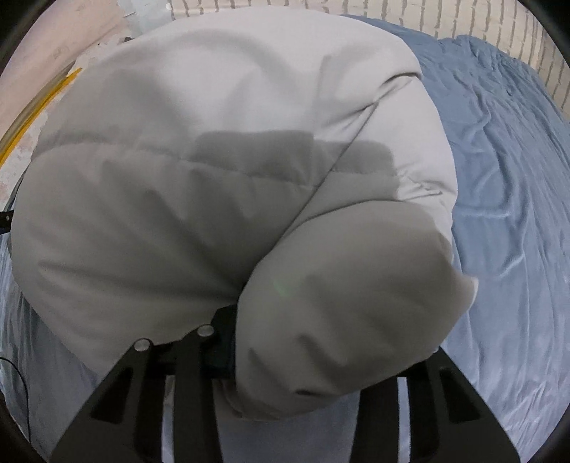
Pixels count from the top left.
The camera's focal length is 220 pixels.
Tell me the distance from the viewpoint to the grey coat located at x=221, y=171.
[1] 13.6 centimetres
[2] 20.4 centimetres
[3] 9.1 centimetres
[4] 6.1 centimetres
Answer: 3
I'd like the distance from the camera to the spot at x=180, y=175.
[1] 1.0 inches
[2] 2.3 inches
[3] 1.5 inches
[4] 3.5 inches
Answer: 4
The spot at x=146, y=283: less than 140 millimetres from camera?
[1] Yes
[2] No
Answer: 1
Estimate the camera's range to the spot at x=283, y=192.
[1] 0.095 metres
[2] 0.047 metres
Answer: 1
